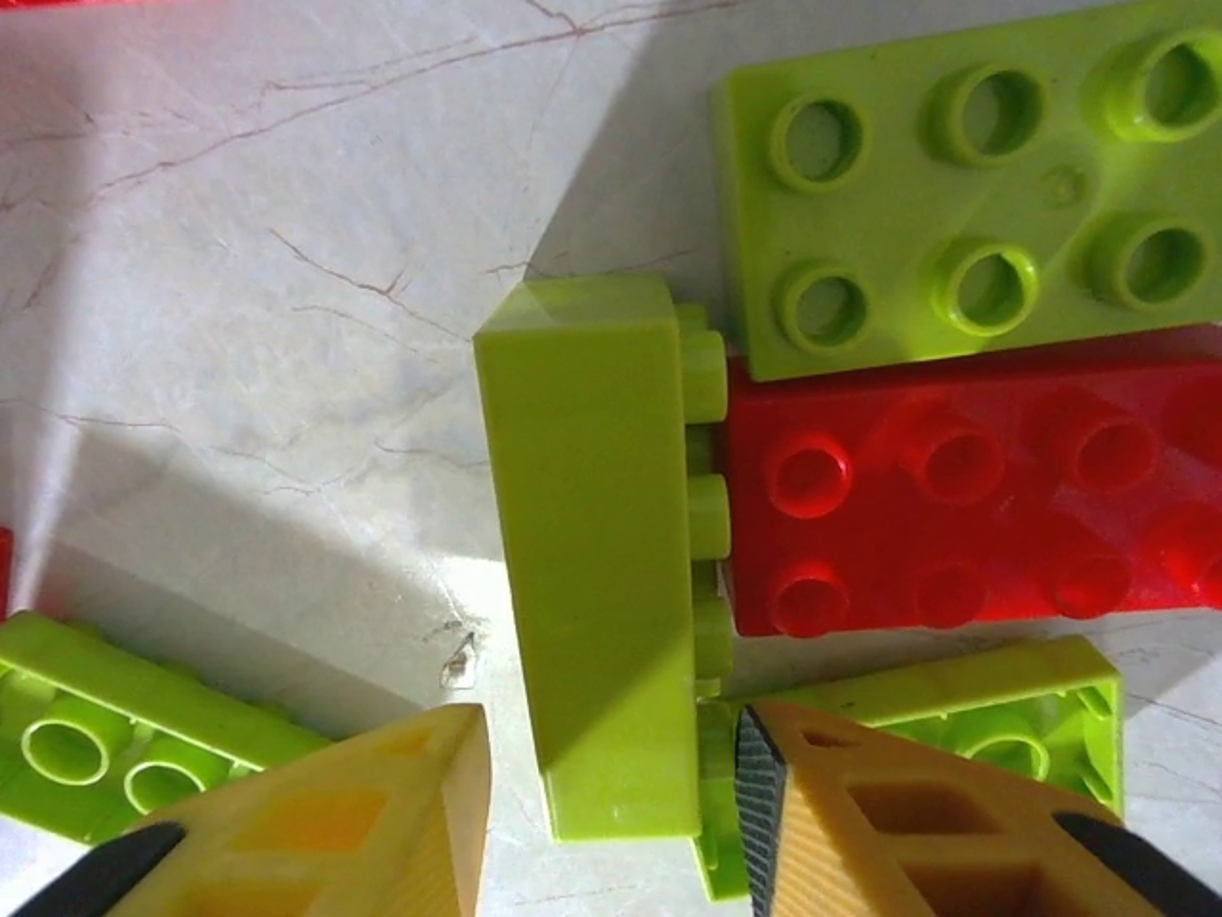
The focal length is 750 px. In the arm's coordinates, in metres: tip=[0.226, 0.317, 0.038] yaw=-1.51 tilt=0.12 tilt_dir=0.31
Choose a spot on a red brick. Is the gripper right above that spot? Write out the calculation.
Red brick: pixel (955, 507)
Spot straight below the gripper: (614, 744)
Gap right in the image ≈ 0.039 m
Gap up in the image ≈ 0.031 m
Image right, in the arm's axes = (cos(yaw), sin(yaw)) = (cos(-1.51), sin(-1.51)) = (0.061, -0.998)
Image up, in the arm's axes = (-sin(yaw), cos(yaw)) = (0.998, 0.061)
Move = gap right × image right + gap up × image up = 0.039 × (0.061, -0.998) + 0.031 × (0.998, 0.061) = (0.033, -0.037) m
New position = tip + move = (0.226, 0.317) + (0.033, -0.037) = (0.259, 0.280) m
Distance to move = √(0.033² + (-0.037)²) = 0.050 m
Lined up (within 0.02 m)? 0.050 ≥ 0.02, so no
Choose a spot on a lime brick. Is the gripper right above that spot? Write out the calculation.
Lime brick: pixel (602, 554)
Spot straight below the gripper: (614, 744)
Gap right in the image ≈ -0.001 m
Gap up in the image ≈ 0.029 m
Image right, in the arm's axes = (cos(yaw), sin(yaw)) = (cos(-1.51), sin(-1.51)) = (0.061, -0.998)
Image up, in the arm's axes = (-sin(yaw), cos(yaw)) = (0.998, 0.061)
Move = gap right × image right + gap up × image up = -0.001 × (0.061, -0.998) + 0.029 × (0.998, 0.061) = (0.029, 0.003) m
New position = tip + move = (0.226, 0.317) + (0.029, 0.003) = (0.255, 0.320) m
Distance to move = √(0.029² + 0.003²) = 0.029 m
Lined up (within 0.02 m)? 0.029 ≥ 0.02, so no
